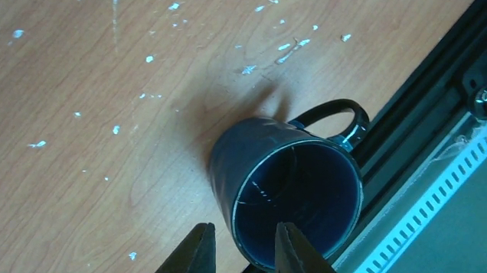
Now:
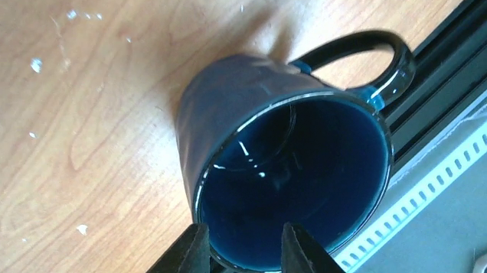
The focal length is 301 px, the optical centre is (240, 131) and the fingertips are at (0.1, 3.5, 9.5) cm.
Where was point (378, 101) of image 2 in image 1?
[348, 145]
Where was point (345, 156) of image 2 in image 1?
[333, 187]
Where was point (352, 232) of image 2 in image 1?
[340, 241]
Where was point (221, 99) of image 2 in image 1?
[243, 147]
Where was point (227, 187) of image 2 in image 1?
[247, 215]
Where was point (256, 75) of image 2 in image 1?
[265, 131]
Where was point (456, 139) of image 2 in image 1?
[429, 177]
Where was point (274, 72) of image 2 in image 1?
[278, 128]
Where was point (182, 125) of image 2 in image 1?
[217, 166]
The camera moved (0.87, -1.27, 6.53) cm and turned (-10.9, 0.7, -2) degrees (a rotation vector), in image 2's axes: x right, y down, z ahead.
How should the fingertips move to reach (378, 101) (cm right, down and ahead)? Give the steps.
Same point in image 1: (348, 145)
Lens distortion: small
With the camera's turn undone = (348, 145) rotated by (10.9, -0.7, 2) degrees = (345, 91)
Parallax in x = 345 − 378 = -33 px
Pixels from centre = 345 − 240 = 105 px
Depth = (focal length × move right − pixels from centre × move ahead) / parallax = (301 × 0.87 − 105 × 6.53) / (-33) = (261.87 − 685.65) / (-33) = -423.78 / (-33) = 12.8 cm
Right of the camera = (x − centre x) × depth / focal length = (378 − 240) × 12.8 / 301 = 5.9 cm
Down from the camera = (y − centre y) × depth / focal length = (101 − 131) × 12.8 / 301 = -1.3 cm
Offset = (right, down, depth) − fingertips = (5.9, -1.3, 12.8) − (0.1, 3.5, 9.5) = (5.8, -4.8, 3.3) cm
Would closing now pinch that exact spot? no
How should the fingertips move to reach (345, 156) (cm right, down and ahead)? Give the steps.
Same point in image 1: (333, 187)
Lens distortion: small
With the camera's turn undone = (333, 187) rotated by (10.9, -0.7, 2) degrees = (326, 132)
Parallax in y = 132 − 156 = -24 px
Pixels from centre = 132 − 131 = 1 px
Depth = (focal length × move down − pixels from centre × move ahead) / parallax = (301 × (-1.27) − 1 × 6.53) / (-24) = (-382.27 − 6.53) / (-24) = -388.8 / (-24) = 16.2 cm
Right of the camera = (x − centre x) × depth / focal length = (345 − 240) × 16.2 / 301 = 5.7 cm
Down from the camera = (y − centre y) × depth / focal length = (156 − 131) × 16.2 / 301 = 1.3 cm
Offset = (right, down, depth) − fingertips = (5.7, 1.3, 16.2) − (0.1, 3.5, 9.5) = (5.6, -2.2, 6.7) cm
Would closing now pinch that exact spot? no
